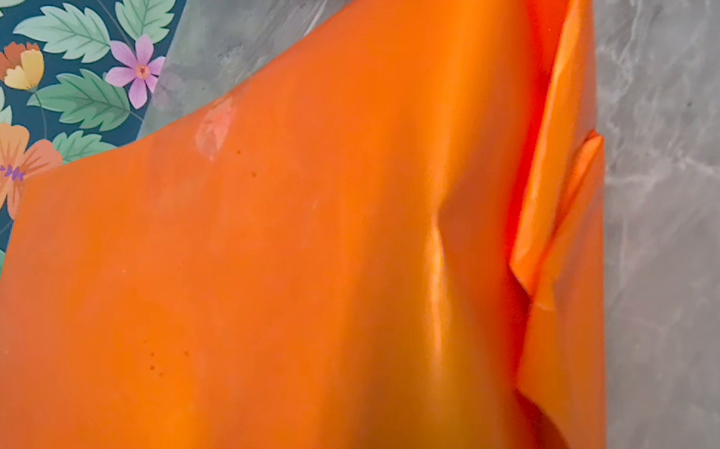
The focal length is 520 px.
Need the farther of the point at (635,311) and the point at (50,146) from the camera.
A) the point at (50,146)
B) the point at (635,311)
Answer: A
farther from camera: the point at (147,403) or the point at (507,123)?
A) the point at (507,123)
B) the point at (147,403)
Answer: B
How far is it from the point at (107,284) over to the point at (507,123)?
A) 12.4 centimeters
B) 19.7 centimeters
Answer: A
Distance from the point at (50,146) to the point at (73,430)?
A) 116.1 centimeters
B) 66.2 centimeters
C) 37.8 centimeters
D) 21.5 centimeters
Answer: C
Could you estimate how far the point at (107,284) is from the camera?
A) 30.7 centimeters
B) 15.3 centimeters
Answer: B
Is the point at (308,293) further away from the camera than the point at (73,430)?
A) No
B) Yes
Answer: A
